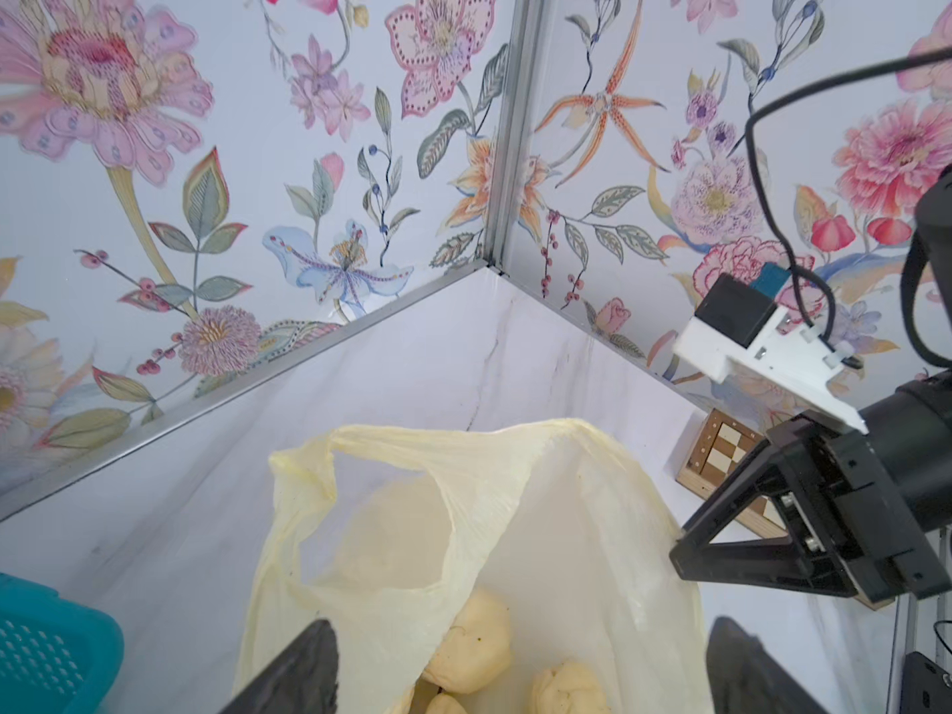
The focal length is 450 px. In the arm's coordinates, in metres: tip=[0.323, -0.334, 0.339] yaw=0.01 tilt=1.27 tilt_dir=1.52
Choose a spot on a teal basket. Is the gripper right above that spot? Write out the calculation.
Teal basket: at (3, 658)
Where the gripper would land: below the picture
Gap right in the picture ≈ -0.297 m
Gap up in the picture ≈ 0.065 m
Picture right, in the arm's axes = (cos(yaw), sin(yaw)) = (cos(0.01), sin(0.01)) = (1.000, 0.010)
Picture up, in the arm's axes = (-sin(yaw), cos(yaw)) = (-0.010, 1.000)
Move = gap right × picture right + gap up × picture up = -0.297 × (1.000, 0.010) + 0.065 × (-0.010, 1.000) = (-0.298, 0.062) m
Target = tip + move = (0.323, -0.334) + (-0.298, 0.062) = (0.025, -0.272) m
Distance to move = √((-0.298)² + 0.062²) = 0.304 m
Lined up (within 0.02 m)? 0.304 ≥ 0.02, so no
